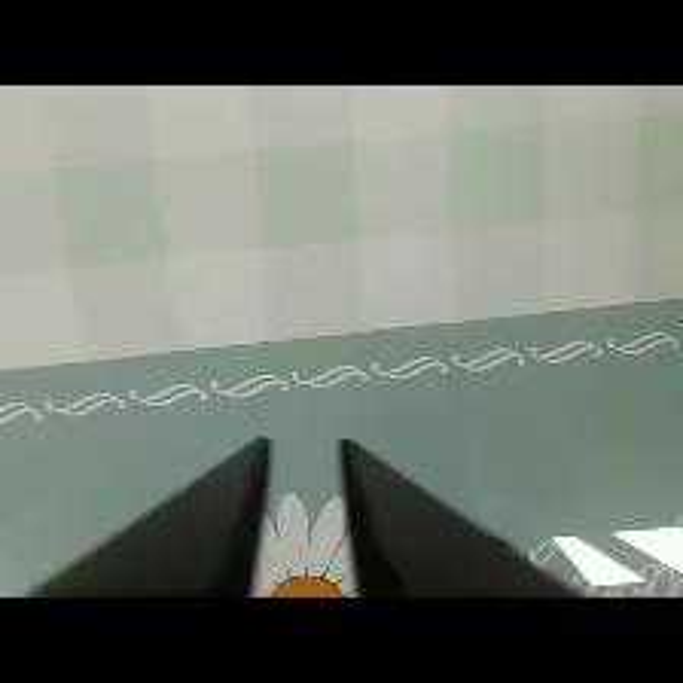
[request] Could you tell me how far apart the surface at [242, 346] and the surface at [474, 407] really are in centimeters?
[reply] roughly 10.8 centimetres
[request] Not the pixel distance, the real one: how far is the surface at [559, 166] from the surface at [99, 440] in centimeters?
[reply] roughly 22.8 centimetres
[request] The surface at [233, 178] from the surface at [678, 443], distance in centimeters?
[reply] roughly 23.8 centimetres
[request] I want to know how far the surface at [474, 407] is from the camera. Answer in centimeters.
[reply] roughly 33.0 centimetres
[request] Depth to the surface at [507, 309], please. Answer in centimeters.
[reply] roughly 31.9 centimetres
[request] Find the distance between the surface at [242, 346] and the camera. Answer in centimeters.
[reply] roughly 31.3 centimetres
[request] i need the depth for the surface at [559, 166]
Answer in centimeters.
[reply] roughly 30.4 centimetres
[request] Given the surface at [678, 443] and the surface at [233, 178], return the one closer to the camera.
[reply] the surface at [233, 178]
